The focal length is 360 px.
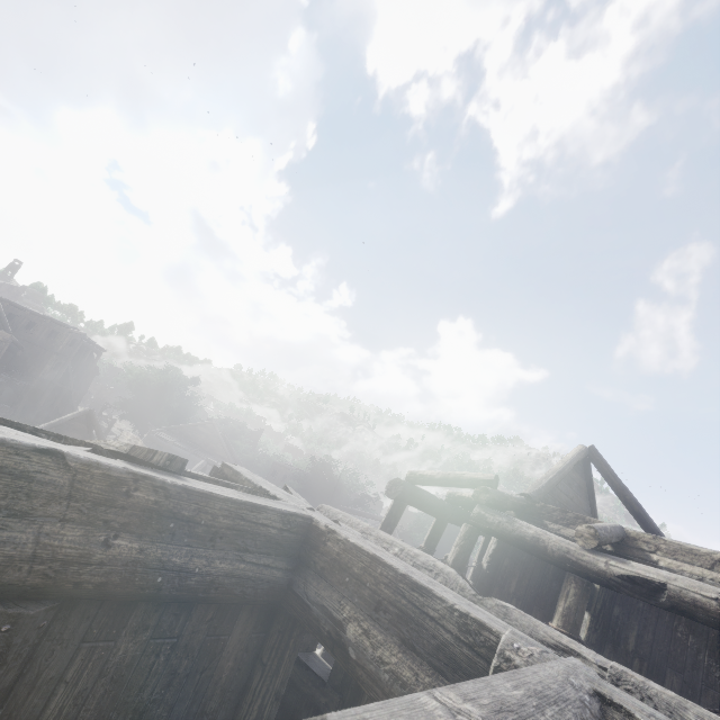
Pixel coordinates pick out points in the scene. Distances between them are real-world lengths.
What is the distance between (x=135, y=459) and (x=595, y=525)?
7.92m

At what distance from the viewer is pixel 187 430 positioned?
1569 inches

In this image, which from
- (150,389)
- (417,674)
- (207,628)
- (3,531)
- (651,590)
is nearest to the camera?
(3,531)

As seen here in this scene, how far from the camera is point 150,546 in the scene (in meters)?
2.55

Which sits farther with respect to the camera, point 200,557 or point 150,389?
point 150,389

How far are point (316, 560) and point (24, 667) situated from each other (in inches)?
79.7

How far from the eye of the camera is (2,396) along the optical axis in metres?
36.3

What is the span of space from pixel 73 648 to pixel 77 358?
51672mm

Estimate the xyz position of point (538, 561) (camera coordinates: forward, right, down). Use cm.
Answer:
(896, 444, 503)

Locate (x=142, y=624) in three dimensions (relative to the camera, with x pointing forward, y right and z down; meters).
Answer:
(2.65, -1.60, 1.95)

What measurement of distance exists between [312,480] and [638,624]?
1658 inches

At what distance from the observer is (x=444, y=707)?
37.6 inches

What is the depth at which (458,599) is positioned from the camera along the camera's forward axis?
266 centimetres

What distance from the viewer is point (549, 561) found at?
701 cm

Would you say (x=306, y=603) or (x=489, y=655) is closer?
(x=489, y=655)

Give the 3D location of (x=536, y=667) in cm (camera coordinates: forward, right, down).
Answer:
(166, 81, 142)

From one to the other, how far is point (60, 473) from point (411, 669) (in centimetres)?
259

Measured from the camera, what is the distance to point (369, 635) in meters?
2.70

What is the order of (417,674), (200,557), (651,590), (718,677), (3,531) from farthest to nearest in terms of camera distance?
1. (718,677)
2. (651,590)
3. (200,557)
4. (417,674)
5. (3,531)

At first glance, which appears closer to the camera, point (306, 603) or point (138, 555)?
point (138, 555)

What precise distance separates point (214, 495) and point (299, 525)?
41.1 inches

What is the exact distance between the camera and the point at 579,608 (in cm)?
636

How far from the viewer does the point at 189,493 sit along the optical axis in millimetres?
2736
